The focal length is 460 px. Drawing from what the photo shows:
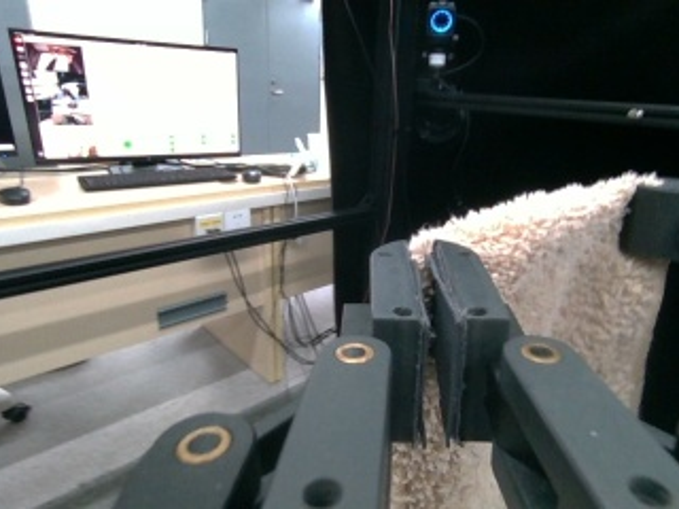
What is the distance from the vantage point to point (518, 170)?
45.45 inches

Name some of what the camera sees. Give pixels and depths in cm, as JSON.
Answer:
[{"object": "monitor", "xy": [126, 98], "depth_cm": 143.2}]

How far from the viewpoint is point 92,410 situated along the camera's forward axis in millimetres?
1550

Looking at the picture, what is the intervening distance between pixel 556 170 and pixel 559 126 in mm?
105

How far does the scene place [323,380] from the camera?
0.065m

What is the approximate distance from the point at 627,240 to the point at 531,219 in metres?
0.044

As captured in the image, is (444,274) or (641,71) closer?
(444,274)

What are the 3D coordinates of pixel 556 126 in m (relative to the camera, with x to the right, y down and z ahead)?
(0.515, -0.304, 1.050)

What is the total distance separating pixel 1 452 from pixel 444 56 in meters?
1.660

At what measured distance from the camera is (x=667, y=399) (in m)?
0.986

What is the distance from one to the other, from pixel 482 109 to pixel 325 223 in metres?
0.483

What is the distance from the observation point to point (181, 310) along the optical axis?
1401 mm

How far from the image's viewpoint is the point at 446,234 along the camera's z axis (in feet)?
0.395

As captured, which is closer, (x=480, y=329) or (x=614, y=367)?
(x=480, y=329)

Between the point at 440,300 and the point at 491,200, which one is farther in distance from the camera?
the point at 491,200

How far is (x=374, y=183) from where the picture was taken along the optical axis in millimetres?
1291

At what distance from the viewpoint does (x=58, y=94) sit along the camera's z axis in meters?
1.345

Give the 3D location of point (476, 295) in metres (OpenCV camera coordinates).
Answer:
(0.025, 0.008, 0.083)
